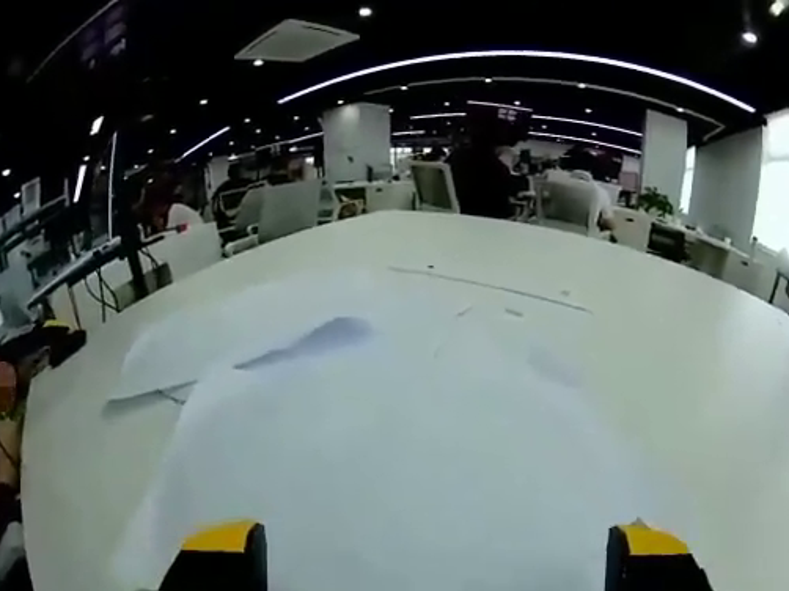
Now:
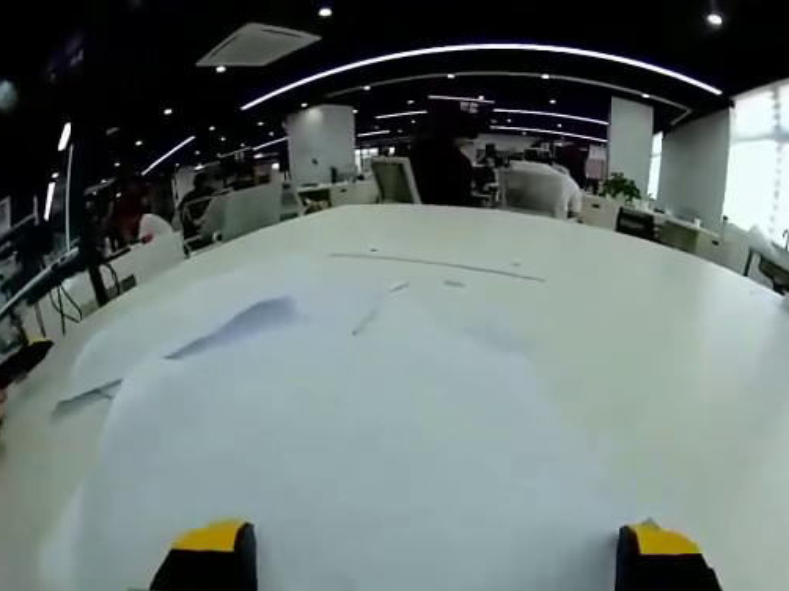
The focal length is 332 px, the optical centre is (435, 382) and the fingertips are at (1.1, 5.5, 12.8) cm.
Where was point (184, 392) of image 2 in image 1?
[261, 403]
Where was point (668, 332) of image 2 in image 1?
[700, 366]
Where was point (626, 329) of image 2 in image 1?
[664, 363]
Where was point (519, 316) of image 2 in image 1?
[573, 348]
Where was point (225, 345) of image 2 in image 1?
[296, 358]
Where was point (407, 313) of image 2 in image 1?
[473, 339]
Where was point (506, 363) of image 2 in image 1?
[566, 395]
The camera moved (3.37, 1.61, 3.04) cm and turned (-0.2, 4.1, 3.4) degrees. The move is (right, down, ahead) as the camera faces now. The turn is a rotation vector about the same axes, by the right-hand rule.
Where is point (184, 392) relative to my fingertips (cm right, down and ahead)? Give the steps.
Match in image 1: (261, 403)
Lens distortion: too large to triangulate
Depth by eye ≈ 17.9 cm
Right of the camera ≈ -17.2 cm
Down from the camera ≈ 0.7 cm
From the fingertips = (right, down, depth) − fingertips = (-17.2, 0.7, 17.9) − (1.1, 5.5, 12.8) = (-18.3, -4.8, 5.1) cm
Between the fingers? no
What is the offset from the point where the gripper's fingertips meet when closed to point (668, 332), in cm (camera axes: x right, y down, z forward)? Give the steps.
Match in image 1: (700, 366)
Lens distortion: too large to triangulate
Depth by eye ≈ 25.7 cm
Right of the camera ≈ 22.2 cm
Down from the camera ≈ -4.7 cm
From the fingertips = (right, down, depth) − fingertips = (22.2, -4.7, 25.7) − (1.1, 5.5, 12.8) = (21.1, -10.2, 12.9) cm
Between the fingers? no
